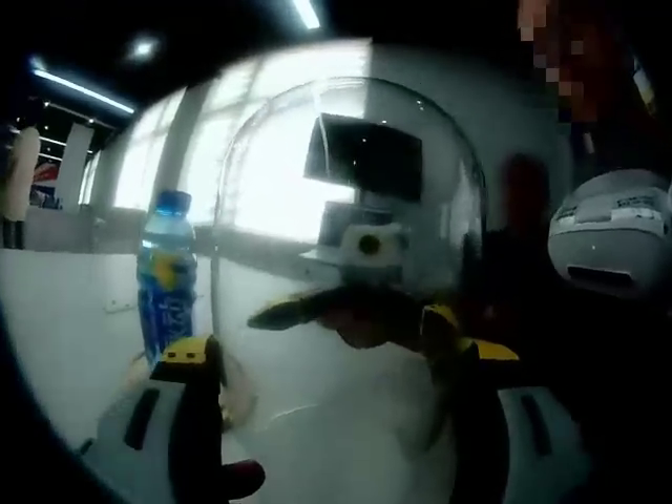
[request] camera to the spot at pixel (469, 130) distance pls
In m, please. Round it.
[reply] 1.04
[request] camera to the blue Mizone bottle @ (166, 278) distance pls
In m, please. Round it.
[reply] 0.15
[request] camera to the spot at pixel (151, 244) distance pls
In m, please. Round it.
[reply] 0.15
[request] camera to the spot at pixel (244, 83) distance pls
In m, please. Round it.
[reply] 1.62
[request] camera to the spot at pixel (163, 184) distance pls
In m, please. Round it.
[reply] 1.80
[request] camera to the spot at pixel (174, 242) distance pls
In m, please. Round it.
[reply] 0.16
